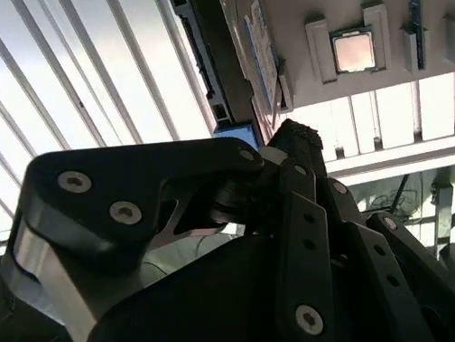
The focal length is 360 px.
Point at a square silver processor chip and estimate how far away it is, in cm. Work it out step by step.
Position in the image: (352, 46)
Edges: (351, 31), (356, 71)
Span in the image = √((356 − 351)² + (71 − 31)²) = 40 px
True span ≈ 3.3 cm
Distance from the camera = focal length × true span ÷ span in the image = 360 × 3.3 ÷ 40 = 29.7 cm
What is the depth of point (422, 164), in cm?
37.8
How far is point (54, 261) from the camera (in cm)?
6.8
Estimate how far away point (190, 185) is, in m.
0.09
